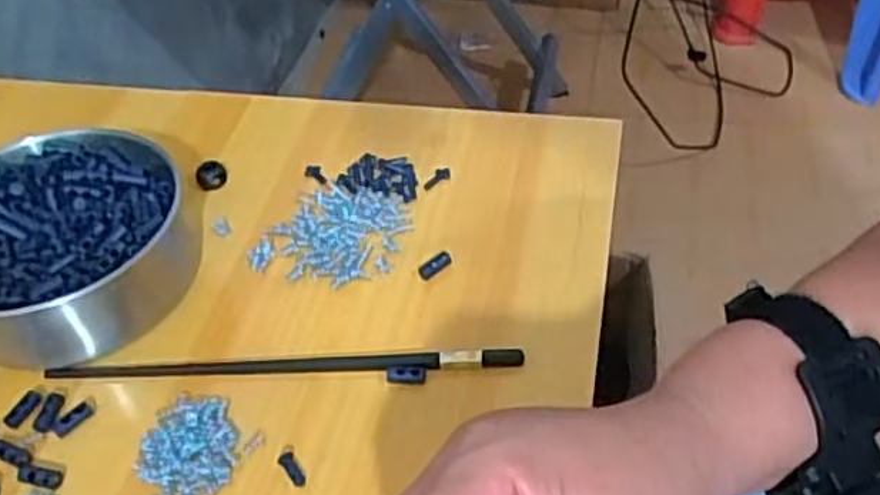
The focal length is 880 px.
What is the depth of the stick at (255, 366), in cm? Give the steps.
Edge pixels: (47, 378), (525, 357)
Real span ~ 23.2 cm
Span in the image = sqrt((525 - 47)**2 + (378 - 357)**2) = 478 px
Depth = focal length * real span / span in the image = 880 * 23.2 / 478 = 42.7 cm
